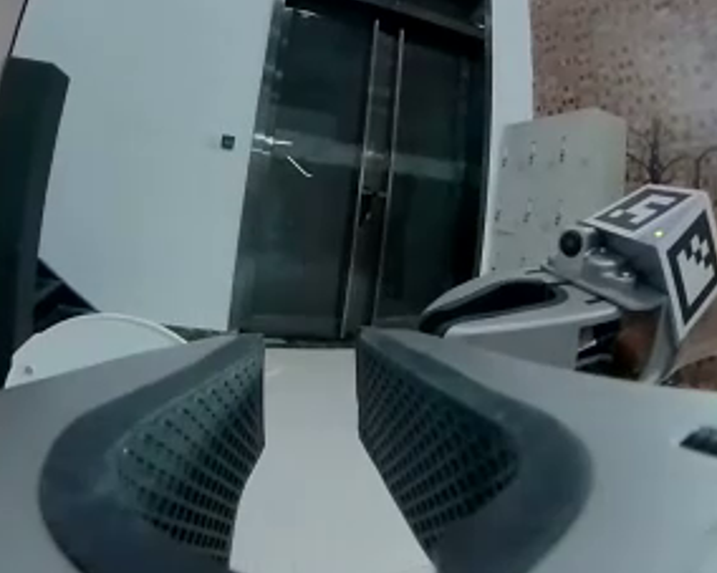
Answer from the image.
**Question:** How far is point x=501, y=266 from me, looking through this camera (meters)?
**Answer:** About 3.030 meters

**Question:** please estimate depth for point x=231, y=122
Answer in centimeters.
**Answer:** About 216.7 centimeters

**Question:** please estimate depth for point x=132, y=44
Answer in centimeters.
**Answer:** About 177.6 centimeters

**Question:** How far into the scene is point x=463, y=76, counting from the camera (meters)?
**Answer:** About 2.913 meters

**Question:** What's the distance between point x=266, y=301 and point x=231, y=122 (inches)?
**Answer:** About 49.8 inches

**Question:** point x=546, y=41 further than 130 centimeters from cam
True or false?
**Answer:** True

